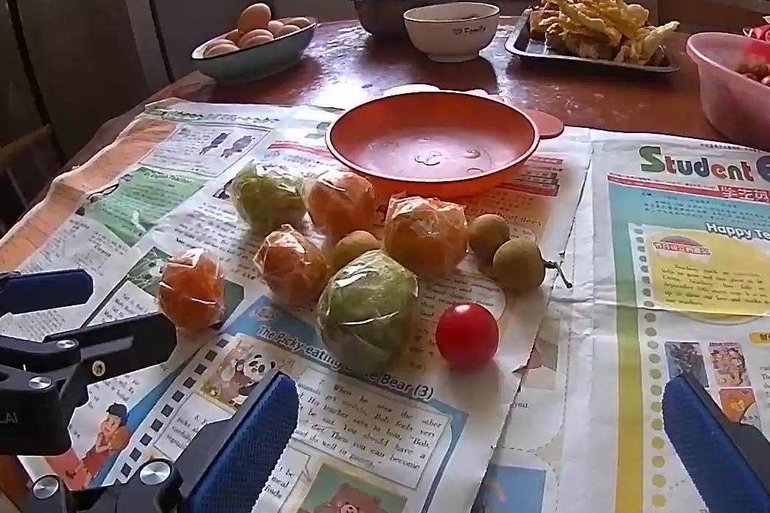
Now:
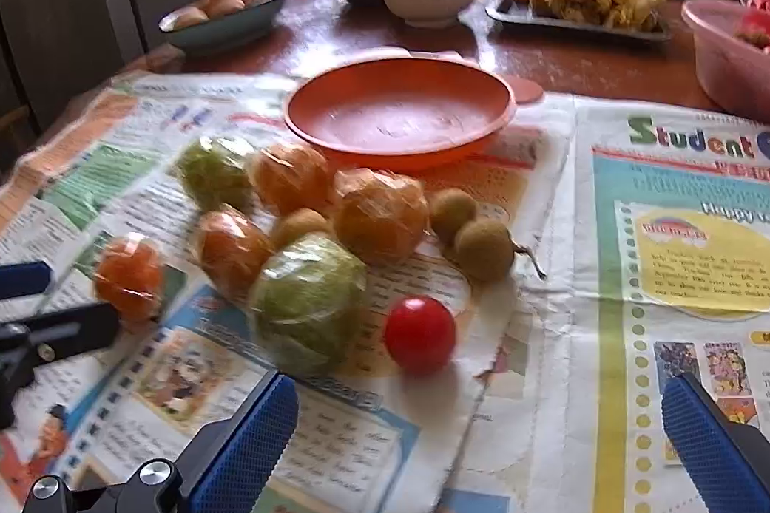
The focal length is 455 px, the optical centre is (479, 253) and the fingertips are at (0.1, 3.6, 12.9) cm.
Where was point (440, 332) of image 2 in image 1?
[485, 333]
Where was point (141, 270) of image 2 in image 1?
[206, 281]
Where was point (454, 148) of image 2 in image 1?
[484, 177]
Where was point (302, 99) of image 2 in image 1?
[343, 130]
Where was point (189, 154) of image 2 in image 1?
[243, 178]
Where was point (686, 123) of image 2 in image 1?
[692, 151]
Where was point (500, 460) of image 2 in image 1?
[537, 440]
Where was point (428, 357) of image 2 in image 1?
[475, 354]
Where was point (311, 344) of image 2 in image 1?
[376, 343]
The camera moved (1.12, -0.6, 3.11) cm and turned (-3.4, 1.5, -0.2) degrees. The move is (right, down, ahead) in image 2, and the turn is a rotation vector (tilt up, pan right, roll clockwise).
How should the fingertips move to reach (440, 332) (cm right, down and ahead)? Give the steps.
Same point in image 1: (485, 333)
Lens distortion: small
Without the rotation = (485, 333) rotated by (3.4, -1.5, 0.2) degrees = (473, 305)
Parallax in x = 473 - 440 = 33 px
Pixels from centre = 473 - 479 = -6 px
Depth = (focal length * move right - pixels from centre * move ahead) / parallax = (455 * 1.12 - (-6) * 3.11) / 33 = (509.6 - (-18.66)) / 33 = 528.26 / 33 = 16.0 cm
Right of the camera = (x - centre x) * depth / focal length = (440 - 479) * 16.0 / 455 = -1.4 cm
Down from the camera = (y - centre y) * depth / focal length = (332 - 253) * 16.0 / 455 = 2.8 cm
From the fingertips = (right, down, depth) - fingertips = (-1.4, 2.8, 16.0) - (0.1, 3.6, 12.9) = (-1.5, -0.8, 3.1) cm
Between the fingers? no
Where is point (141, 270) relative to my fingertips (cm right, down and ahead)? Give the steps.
Same point in image 1: (206, 281)
Lens distortion: too large to triangulate
Depth ~ 16.7 cm
Right of the camera ~ -15.6 cm
Down from the camera ~ 0.8 cm
From the fingertips = (right, down, depth) - fingertips = (-15.6, 0.8, 16.7) - (0.1, 3.6, 12.9) = (-15.7, -2.8, 3.8) cm
Between the fingers? no
